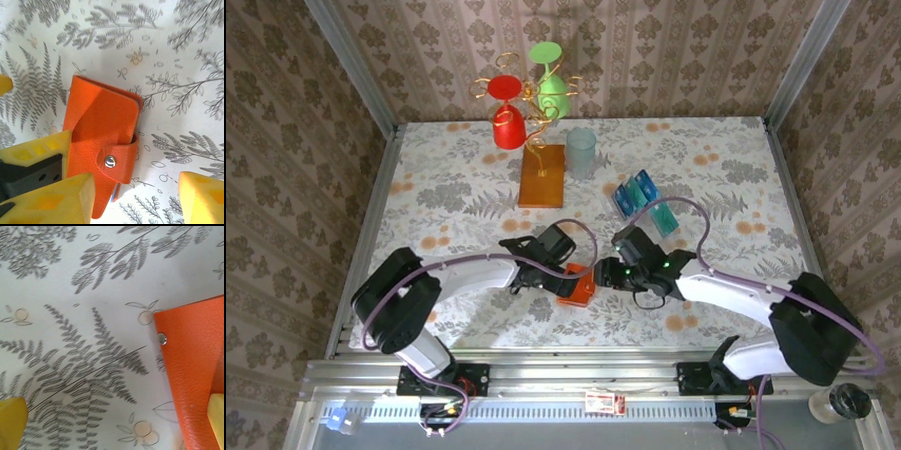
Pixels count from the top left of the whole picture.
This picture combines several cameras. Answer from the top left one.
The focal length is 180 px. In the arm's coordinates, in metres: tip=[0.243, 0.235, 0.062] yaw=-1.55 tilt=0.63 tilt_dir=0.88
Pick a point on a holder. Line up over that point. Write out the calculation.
Holder: pixel (100, 125)
Where the gripper would land: (168, 155)
Offset right in the image: about -0.050 m
Offset up in the image: about 0.023 m
Image right, in the arm's axes = (cos(yaw), sin(yaw)) = (cos(-1.55), sin(-1.55)) = (0.021, -1.000)
Image up, in the arm's axes = (-sin(yaw), cos(yaw)) = (1.000, 0.021)
Move = offset right * image right + offset up * image up = -0.050 * (0.021, -1.000) + 0.023 * (1.000, 0.021) = (0.022, 0.050) m
Goal = tip + move = (0.243, 0.235) + (0.022, 0.050) = (0.265, 0.285) m
Distance to move = sqrt(0.022^2 + 0.050^2) = 0.055 m
Lined up before the move (within 0.02 m)? 0.055 >= 0.02, so no
